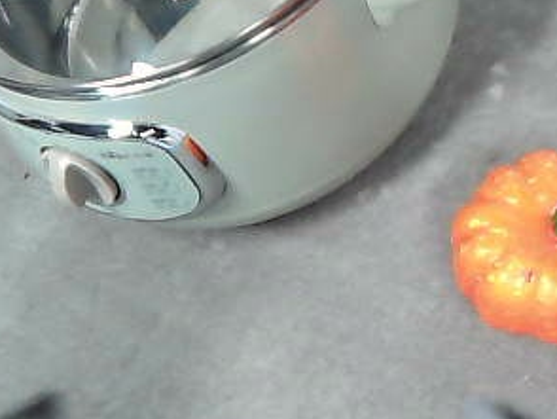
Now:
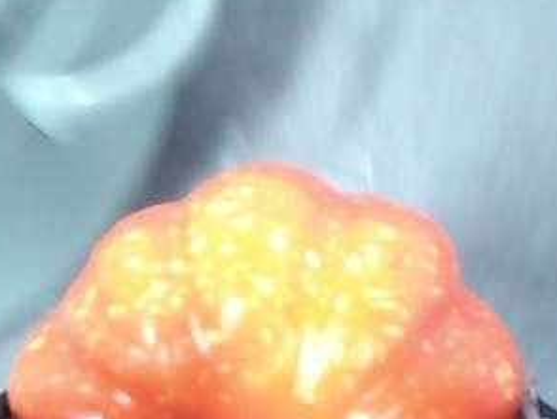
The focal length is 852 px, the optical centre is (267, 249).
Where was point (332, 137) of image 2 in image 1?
out of view
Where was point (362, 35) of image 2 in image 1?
out of view
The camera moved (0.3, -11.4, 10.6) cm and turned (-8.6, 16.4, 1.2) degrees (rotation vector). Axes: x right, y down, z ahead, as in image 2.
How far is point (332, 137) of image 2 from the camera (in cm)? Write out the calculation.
Same point in image 1: out of view, so can't triangulate
Depth: about 33.6 cm
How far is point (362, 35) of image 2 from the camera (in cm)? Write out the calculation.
Same point in image 1: out of view, so can't triangulate
Depth: about 34.8 cm
